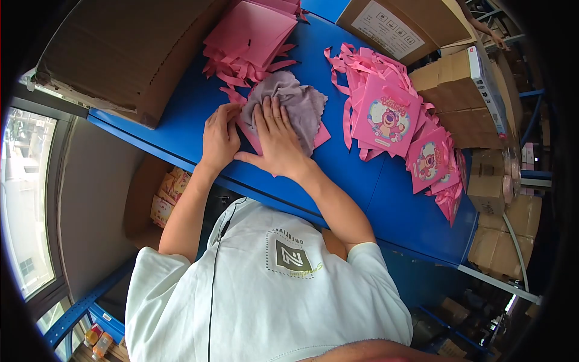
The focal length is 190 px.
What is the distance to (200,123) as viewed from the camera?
36.8 cm

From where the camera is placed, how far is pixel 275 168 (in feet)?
1.183

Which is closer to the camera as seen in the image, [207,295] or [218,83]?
[207,295]

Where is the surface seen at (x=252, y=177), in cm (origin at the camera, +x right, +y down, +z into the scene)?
(-6.6, -1.4, 38.7)

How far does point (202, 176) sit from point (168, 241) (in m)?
0.148

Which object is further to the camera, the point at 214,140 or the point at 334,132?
the point at 334,132

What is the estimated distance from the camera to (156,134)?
353mm

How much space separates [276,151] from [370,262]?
0.280 meters

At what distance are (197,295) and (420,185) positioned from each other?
620 millimetres

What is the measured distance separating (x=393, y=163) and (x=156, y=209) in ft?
4.945

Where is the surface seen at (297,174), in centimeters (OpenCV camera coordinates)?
(2.5, -1.9, 35.8)

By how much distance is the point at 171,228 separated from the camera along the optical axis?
30.3 cm

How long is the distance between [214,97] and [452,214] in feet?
2.935

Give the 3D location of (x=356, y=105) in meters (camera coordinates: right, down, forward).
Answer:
(0.172, -0.188, 0.391)

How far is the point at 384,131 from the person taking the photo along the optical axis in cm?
39.8

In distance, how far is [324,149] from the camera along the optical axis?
43.3 centimetres

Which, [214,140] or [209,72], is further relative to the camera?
[209,72]

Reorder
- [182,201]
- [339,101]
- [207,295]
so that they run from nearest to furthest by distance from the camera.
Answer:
[207,295] → [182,201] → [339,101]

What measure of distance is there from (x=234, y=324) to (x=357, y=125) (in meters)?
0.442

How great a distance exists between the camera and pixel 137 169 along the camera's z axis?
0.908 metres

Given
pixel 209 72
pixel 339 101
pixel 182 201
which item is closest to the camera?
pixel 182 201

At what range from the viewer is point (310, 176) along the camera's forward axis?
0.355 m

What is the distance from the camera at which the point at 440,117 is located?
1.348 ft
